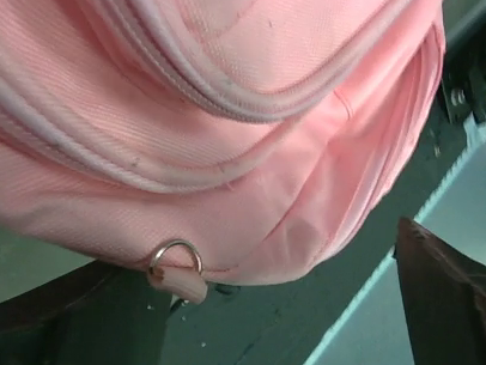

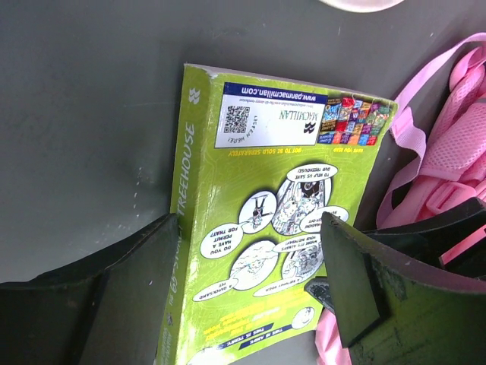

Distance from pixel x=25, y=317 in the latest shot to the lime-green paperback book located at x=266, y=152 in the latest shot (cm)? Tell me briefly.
It comes to 11.0 centimetres.
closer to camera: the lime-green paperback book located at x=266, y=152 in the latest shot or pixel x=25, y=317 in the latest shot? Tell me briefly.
Pretty sure it's pixel x=25, y=317 in the latest shot.
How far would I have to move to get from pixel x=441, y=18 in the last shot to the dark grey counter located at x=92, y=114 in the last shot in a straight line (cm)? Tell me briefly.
The distance is about 26.0 centimetres.
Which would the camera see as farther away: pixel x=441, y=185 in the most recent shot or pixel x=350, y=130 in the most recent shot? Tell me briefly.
It's pixel x=441, y=185 in the most recent shot.
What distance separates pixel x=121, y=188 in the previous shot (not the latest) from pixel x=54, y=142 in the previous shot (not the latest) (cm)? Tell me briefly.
roughly 1.9 centimetres
